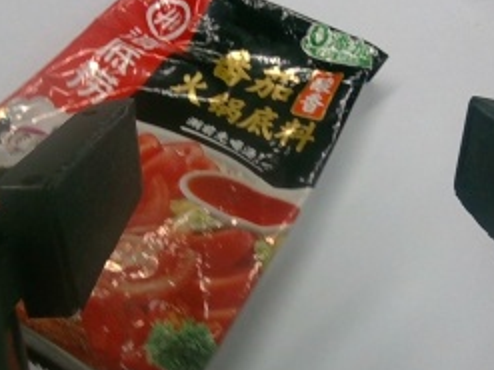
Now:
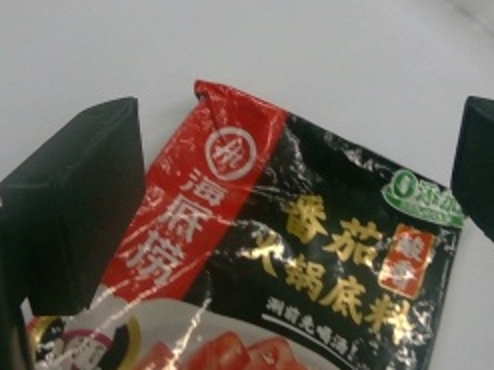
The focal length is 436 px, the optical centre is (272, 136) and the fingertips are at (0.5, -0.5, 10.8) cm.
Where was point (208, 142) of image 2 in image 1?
[150, 10]
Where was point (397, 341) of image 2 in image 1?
[299, 149]
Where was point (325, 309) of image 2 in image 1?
[240, 129]
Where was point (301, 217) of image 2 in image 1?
[228, 67]
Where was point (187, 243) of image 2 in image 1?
[121, 74]
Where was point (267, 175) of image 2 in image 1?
[199, 33]
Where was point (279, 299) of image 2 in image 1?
[198, 118]
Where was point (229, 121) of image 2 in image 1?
out of view
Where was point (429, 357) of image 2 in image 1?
[326, 159]
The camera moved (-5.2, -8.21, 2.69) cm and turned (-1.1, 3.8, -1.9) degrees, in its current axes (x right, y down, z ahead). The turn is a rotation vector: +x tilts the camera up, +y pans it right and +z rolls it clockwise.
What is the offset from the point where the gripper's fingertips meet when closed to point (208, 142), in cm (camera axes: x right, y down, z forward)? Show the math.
Match in image 1: (150, 10)
Lens distortion: small
With the camera's turn undone = (150, 10) rotated by (1.1, -3.8, 1.9) degrees = (122, -6)
Disparity in y = -6 - 142 = -148 px
Pixels from centre = -6 - 136 = -142 px
Depth = (focal length · move down - pixels from centre · move ahead) / disparity = (436 · (-8.21) - (-142) · 2.69) / (-148) = (-3579.56 - (-381.98)) / (-148) = -3197.58 / (-148) = 21.6 cm
Right of the camera = (x - centre x) · depth / focal length = (208 - 272) · 21.6 / 436 = -3.2 cm
Down from the camera = (y - centre y) · depth / focal length = (142 - 136) · 21.6 / 436 = 0.3 cm
Offset = (right, down, depth) - fingertips = (-3.2, 0.3, 21.6) - (0.5, -0.5, 10.8) = (-3.7, 0.8, 10.8) cm
Would the fingertips close on that exact spot? no
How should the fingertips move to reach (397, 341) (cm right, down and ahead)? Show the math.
Match in image 1: (299, 149)
Lens distortion: small
With the camera's turn undone = (299, 149) rotated by (1.1, -3.8, 1.9) degrees = (270, 141)
Disparity in y = 141 - 341 = -200 px
Pixels from centre = 141 - 136 = 5 px
Depth = (focal length · move down - pixels from centre · move ahead) / disparity = (436 · (-8.21) - 5 · 2.69) / (-200) = (-3579.56 - 13.45) / (-200) = -3593.01 / (-200) = 18.0 cm
Right of the camera = (x - centre x) · depth / focal length = (397 - 272) · 18.0 / 436 = 5.2 cm
Down from the camera = (y - centre y) · depth / focal length = (341 - 136) · 18.0 / 436 = 8.5 cm
Offset = (right, down, depth) - fingertips = (5.2, 8.5, 18.0) - (0.5, -0.5, 10.8) = (4.7, 9.0, 7.2) cm
Would the fingertips close on that exact spot? no
